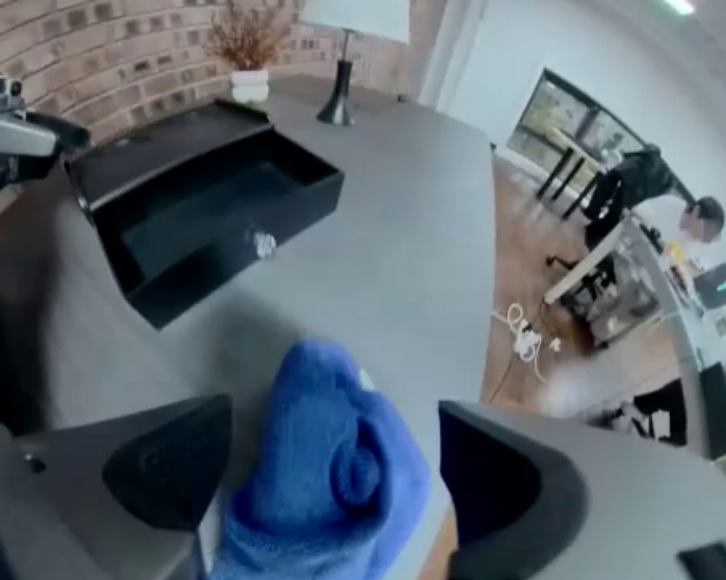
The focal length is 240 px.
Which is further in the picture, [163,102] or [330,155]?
[163,102]

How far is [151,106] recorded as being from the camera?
440mm

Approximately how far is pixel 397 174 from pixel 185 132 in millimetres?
325

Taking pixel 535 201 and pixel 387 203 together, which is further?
pixel 535 201

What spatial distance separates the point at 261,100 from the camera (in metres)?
0.494

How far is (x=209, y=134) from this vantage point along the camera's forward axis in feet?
0.752

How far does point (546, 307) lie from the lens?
146.2 centimetres

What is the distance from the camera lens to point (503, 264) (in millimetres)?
1593

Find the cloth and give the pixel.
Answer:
(322, 497)

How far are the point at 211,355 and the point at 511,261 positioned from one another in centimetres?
191.4

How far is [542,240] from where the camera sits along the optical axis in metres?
1.951

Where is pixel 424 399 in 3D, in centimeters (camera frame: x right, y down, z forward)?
(5.2, 8.9, 19.0)

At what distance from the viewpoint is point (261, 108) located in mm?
483

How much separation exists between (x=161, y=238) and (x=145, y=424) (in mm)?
253

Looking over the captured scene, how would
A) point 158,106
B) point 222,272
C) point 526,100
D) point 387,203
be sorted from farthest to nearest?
point 526,100 > point 158,106 > point 387,203 > point 222,272

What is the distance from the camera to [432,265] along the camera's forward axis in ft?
0.915

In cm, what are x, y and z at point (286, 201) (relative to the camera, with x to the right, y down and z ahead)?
(-6.9, -8.1, 20.7)

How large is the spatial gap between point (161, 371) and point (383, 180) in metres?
0.376
